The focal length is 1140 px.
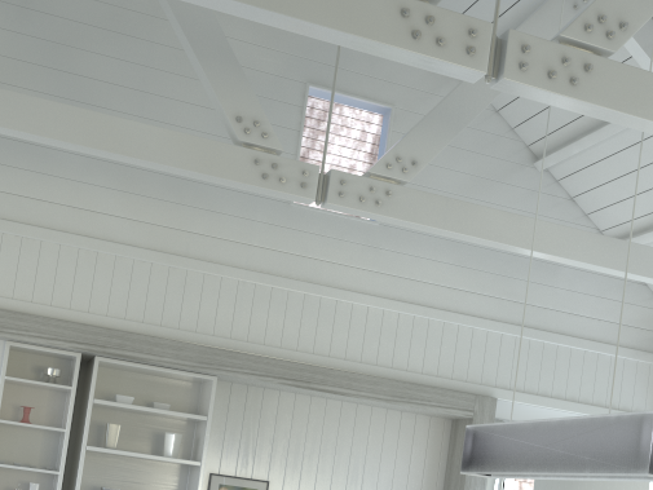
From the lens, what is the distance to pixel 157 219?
29.3ft

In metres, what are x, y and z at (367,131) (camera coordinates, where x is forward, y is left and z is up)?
(13.41, -0.48, 1.27)

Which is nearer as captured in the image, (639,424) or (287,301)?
(639,424)

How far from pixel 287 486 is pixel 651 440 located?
4.97m

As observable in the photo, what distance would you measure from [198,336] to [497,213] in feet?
9.04

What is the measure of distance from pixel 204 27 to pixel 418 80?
3294 mm

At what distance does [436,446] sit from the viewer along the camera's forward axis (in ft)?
31.7

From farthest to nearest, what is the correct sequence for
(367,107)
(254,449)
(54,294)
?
(367,107)
(254,449)
(54,294)

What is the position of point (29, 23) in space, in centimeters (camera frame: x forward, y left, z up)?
(891, 217, 158)

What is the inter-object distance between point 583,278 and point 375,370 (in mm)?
2132

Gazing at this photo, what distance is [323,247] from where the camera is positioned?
930 cm

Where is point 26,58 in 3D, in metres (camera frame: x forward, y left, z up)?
(8.86, 2.19, 1.33)

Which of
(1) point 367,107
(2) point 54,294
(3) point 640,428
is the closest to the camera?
(3) point 640,428

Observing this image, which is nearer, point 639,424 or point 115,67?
point 639,424

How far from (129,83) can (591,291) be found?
4229 mm

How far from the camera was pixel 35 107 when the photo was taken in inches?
255

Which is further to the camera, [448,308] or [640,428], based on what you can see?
[448,308]

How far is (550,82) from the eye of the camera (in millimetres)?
4811

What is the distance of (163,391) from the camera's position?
9.19 metres

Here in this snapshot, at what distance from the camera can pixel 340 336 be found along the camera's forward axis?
30.2ft

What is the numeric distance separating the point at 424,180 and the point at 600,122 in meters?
1.51

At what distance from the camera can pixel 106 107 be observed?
8976 millimetres

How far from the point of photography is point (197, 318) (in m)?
8.89
